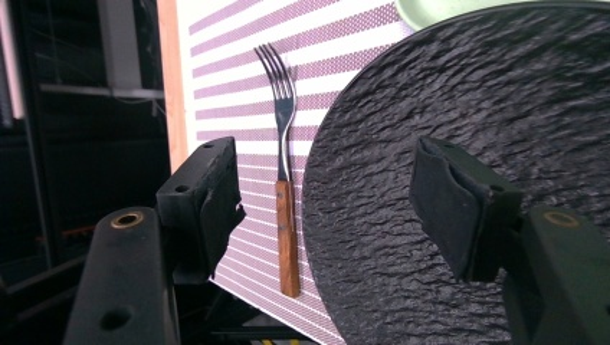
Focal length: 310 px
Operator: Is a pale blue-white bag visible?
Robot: No.
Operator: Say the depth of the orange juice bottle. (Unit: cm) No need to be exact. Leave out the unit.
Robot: Not in the image.
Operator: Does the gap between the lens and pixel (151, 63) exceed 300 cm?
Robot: No.
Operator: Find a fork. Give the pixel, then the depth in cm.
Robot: (285, 178), 25 cm
